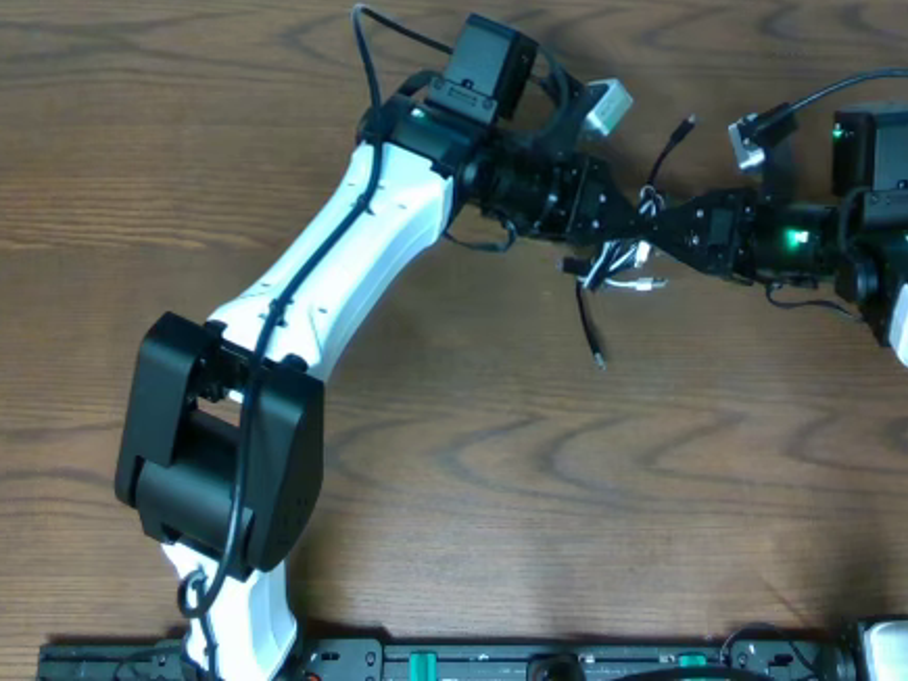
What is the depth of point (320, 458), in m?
0.513
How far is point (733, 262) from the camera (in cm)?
69.3
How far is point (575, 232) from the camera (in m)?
0.697
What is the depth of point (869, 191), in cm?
63.8
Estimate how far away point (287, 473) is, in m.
0.468
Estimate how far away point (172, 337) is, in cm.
47.2
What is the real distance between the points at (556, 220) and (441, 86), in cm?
13.4
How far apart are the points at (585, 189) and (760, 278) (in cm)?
15.8
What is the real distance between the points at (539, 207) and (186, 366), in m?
0.327
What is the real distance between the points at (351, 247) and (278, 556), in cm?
17.2
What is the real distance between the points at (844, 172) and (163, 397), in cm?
46.8
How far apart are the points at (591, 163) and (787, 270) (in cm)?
16.5
